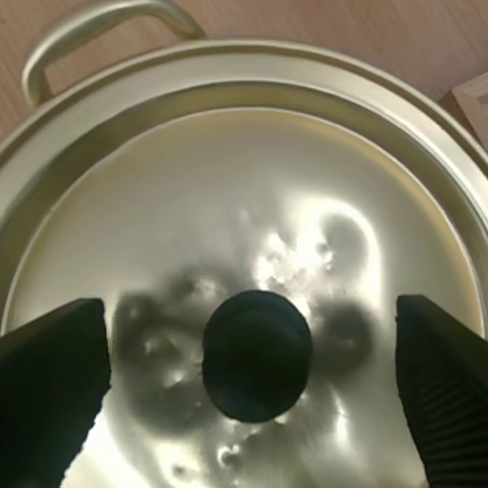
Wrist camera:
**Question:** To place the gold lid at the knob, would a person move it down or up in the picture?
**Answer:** Down.

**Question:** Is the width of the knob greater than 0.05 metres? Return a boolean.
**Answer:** False

